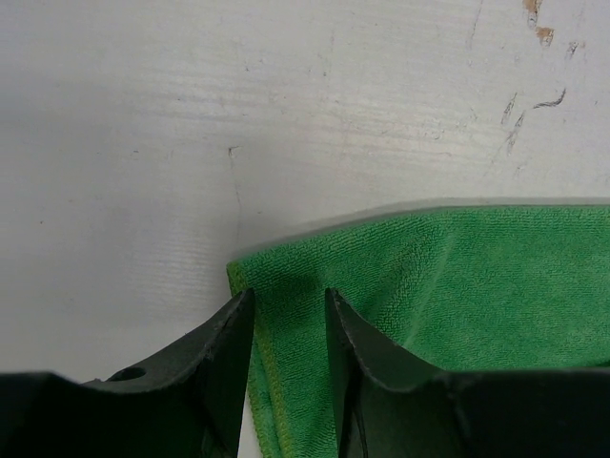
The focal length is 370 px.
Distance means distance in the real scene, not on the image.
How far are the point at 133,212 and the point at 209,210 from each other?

1.2 inches.

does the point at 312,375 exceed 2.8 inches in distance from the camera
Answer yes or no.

Yes.

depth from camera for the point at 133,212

6.0 inches.

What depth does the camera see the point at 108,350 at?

6.5 inches.

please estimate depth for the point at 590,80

6.4 inches.

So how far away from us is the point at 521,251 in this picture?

6.8 inches.

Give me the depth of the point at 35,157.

5.6 inches.

